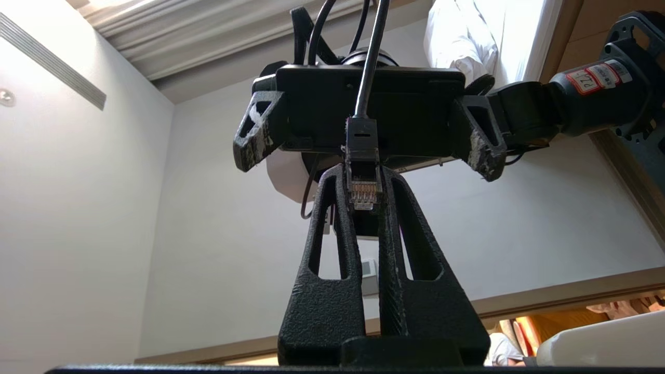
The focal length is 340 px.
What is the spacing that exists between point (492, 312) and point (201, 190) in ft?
6.031

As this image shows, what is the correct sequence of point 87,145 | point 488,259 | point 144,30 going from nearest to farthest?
point 488,259 → point 87,145 → point 144,30

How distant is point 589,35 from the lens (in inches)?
43.88

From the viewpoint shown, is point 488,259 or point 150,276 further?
point 150,276

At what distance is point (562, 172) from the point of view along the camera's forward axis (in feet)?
5.311

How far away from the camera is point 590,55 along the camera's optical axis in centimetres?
119.1

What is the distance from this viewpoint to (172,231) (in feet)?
7.131

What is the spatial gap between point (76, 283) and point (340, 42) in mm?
2183

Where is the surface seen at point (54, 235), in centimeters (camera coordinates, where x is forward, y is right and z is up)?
(161.2, -133.6, -22.6)

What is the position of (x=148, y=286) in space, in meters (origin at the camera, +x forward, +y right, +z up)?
(2.038, -1.112, -0.597)

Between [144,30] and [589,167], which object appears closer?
[589,167]

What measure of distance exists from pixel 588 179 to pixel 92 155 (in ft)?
8.519

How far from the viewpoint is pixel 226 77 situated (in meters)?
2.636

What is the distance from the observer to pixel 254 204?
2077mm

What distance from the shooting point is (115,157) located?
81.30 inches

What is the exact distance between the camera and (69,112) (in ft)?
6.027

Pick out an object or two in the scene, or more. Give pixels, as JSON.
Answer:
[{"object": "plug", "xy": [362, 190]}]

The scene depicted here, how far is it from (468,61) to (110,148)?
81.44 inches
